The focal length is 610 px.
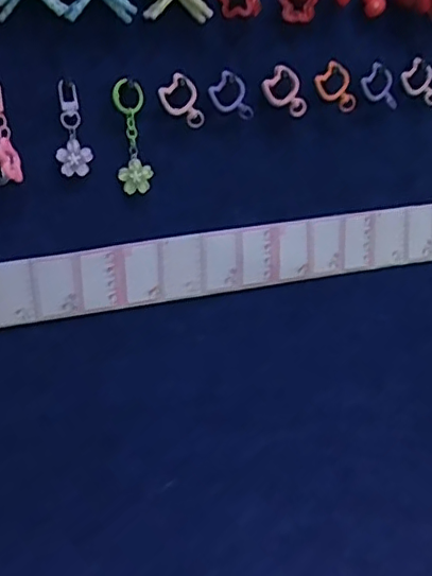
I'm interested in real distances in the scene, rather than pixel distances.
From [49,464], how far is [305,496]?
24.1cm

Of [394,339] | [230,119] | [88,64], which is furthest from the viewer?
[394,339]

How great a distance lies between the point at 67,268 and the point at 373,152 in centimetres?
27.2

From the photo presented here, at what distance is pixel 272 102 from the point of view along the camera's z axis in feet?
1.543

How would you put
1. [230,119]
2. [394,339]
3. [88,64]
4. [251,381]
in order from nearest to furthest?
[88,64] → [230,119] → [251,381] → [394,339]

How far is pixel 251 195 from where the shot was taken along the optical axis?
1.601 feet

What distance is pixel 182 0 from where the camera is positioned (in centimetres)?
43.3

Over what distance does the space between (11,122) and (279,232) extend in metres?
0.216

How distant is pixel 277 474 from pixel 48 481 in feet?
0.667

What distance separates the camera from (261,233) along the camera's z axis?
1.600 feet

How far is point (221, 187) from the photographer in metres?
0.476

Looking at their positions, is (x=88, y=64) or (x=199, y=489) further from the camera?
(x=199, y=489)

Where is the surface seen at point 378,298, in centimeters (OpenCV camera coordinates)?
(14.9, 1.0, 55.8)

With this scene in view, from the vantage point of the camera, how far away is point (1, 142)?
403 millimetres

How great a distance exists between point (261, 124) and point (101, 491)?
1.042 feet

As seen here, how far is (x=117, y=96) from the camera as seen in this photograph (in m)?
0.433

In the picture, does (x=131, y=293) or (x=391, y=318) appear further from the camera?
(x=391, y=318)

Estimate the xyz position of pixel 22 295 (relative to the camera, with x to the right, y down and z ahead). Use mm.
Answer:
(-136, 5, 427)

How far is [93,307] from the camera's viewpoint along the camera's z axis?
45.4 centimetres

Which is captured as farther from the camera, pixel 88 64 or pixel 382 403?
pixel 382 403

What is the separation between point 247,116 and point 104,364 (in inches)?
8.63

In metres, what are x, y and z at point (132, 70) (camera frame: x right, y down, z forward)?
(-0.059, -0.152, 0.432)

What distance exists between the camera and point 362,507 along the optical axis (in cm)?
58.6
